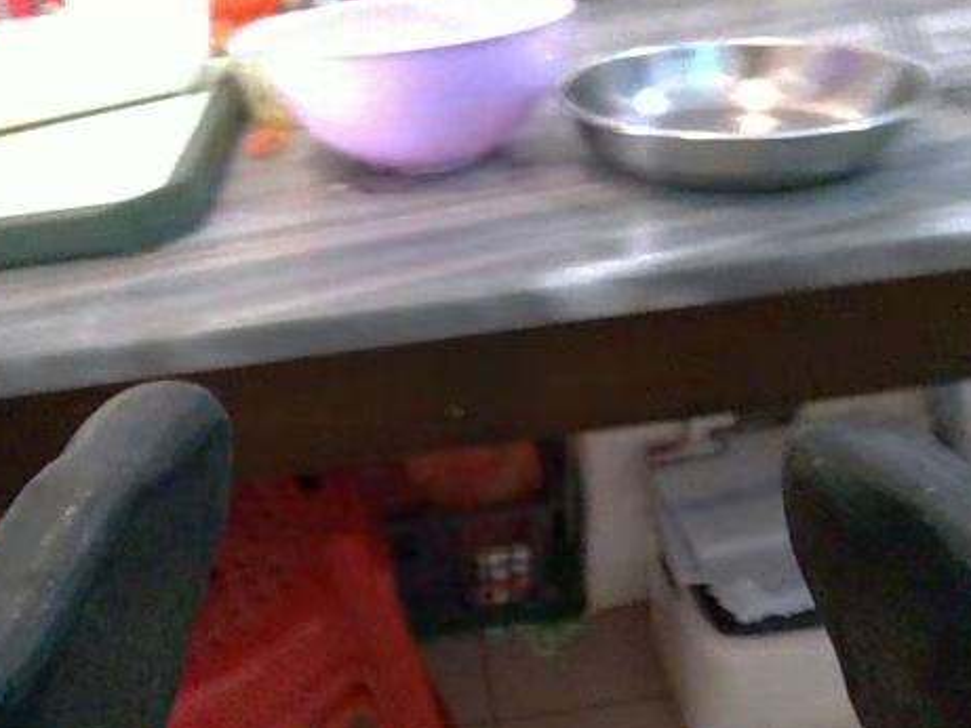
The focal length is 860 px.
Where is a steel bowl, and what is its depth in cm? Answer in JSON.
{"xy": [731, 114], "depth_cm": 40.7}
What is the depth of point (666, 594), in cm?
89.7
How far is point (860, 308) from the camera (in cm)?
30.8
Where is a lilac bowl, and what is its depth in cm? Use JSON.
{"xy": [413, 81], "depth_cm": 33.9}
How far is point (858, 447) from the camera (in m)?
0.089
